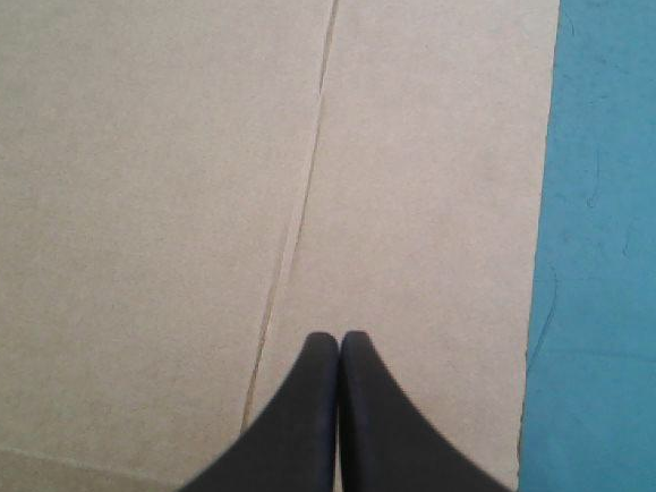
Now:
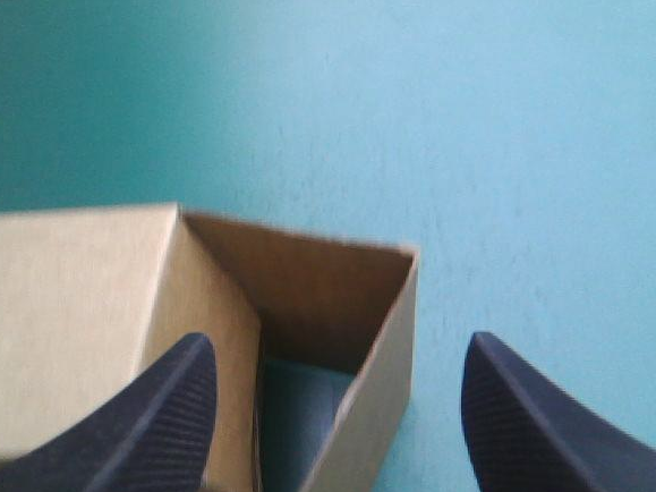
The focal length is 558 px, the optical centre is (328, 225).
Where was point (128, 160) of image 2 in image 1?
out of view
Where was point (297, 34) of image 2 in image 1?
out of view
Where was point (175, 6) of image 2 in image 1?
out of view
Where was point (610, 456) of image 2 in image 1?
on the gripper
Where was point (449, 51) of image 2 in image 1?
out of view
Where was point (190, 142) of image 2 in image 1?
out of view
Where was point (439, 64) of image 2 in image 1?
out of view
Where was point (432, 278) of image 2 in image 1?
out of view
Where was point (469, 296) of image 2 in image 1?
out of view
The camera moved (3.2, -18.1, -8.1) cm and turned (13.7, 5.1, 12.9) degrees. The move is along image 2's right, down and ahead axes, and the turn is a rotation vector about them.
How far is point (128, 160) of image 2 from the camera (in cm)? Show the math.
Match in image 1: out of view, so can't triangulate
Depth by eye ≈ 48.9 cm
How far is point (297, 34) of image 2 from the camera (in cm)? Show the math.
Match in image 1: out of view, so can't triangulate
Depth by eye ≈ 54.7 cm
